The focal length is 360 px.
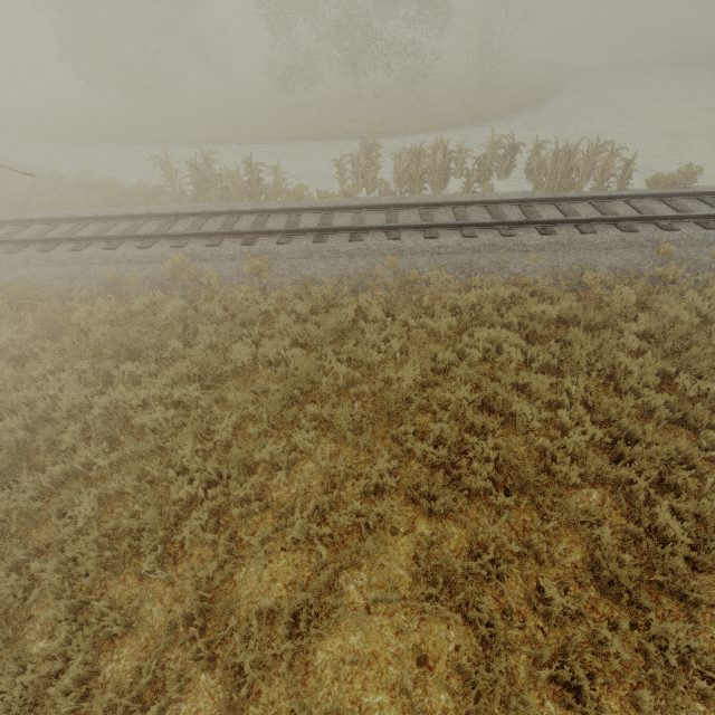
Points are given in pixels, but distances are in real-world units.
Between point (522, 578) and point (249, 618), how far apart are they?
3253 mm

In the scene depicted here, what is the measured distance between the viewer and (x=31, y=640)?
411 cm

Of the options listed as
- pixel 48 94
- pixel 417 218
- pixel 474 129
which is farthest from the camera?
pixel 48 94

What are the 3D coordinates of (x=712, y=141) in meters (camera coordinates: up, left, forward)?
(10.57, -17.35, 17.48)

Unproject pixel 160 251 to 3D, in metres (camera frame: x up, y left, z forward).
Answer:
(2.89, 5.40, 9.79)

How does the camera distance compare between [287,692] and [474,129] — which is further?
[474,129]

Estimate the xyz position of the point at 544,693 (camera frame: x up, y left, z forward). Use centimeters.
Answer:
(-334, -186, 356)

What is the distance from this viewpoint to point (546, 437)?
5680 millimetres

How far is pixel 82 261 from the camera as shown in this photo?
9.80 m

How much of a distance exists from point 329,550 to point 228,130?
2540 cm

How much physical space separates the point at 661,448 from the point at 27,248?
15469mm

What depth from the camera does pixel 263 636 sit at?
3793 mm

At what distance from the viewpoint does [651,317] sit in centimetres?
719

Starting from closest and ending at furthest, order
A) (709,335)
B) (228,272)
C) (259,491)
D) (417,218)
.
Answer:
(259,491)
(709,335)
(228,272)
(417,218)

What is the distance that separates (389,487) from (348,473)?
0.66 m

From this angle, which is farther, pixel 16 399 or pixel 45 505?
pixel 16 399

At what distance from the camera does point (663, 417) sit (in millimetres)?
5531

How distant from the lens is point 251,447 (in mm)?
5285

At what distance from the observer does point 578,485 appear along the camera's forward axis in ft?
16.3

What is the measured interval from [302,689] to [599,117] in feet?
98.6

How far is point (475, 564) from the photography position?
3920 millimetres

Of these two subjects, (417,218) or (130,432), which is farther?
(417,218)

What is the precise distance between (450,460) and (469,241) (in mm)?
6250
